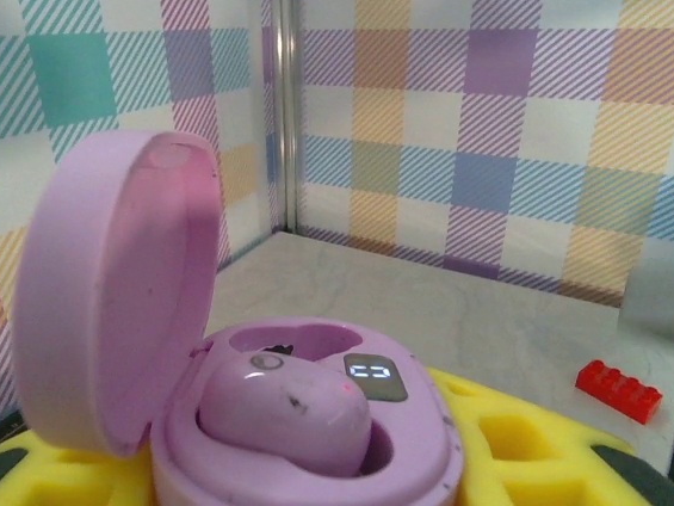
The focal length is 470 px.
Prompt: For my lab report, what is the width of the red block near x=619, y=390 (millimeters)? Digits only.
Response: 35

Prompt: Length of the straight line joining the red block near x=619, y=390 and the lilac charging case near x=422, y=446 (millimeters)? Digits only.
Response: 503

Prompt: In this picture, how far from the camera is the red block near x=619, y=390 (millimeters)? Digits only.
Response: 445

